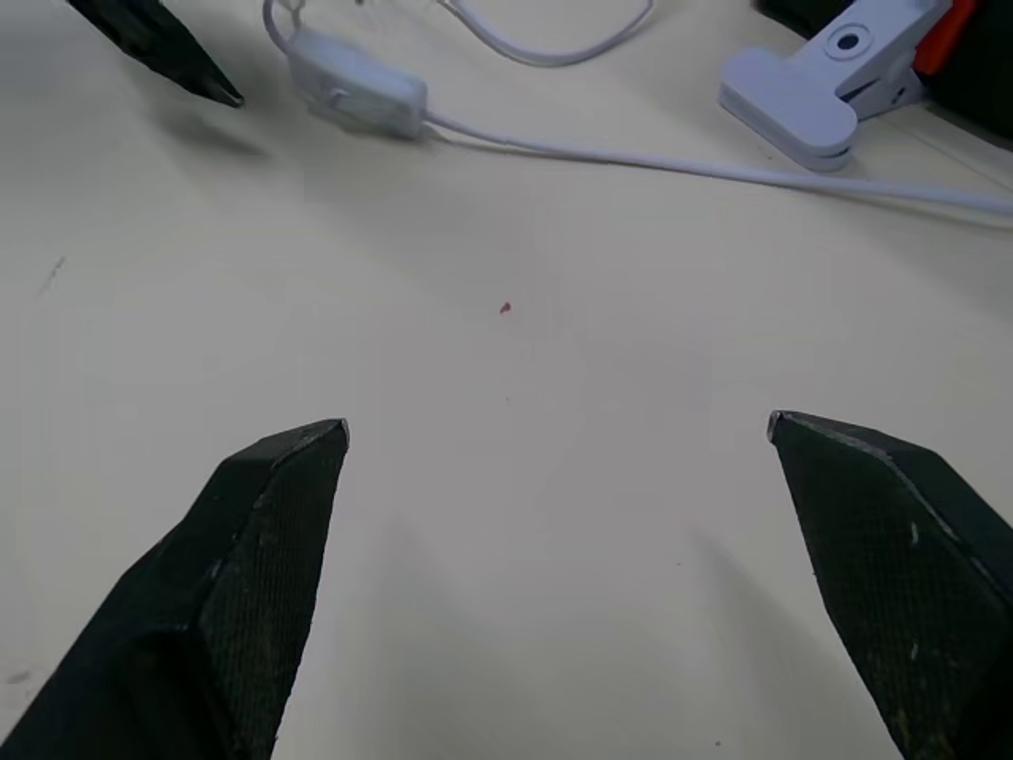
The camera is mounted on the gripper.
please estimate depth for the switch located at (366, 97)
Say it as you would aloud. twenty-six centimetres
how long the switch located at (366, 97) is? Say it as you would aloud. six centimetres
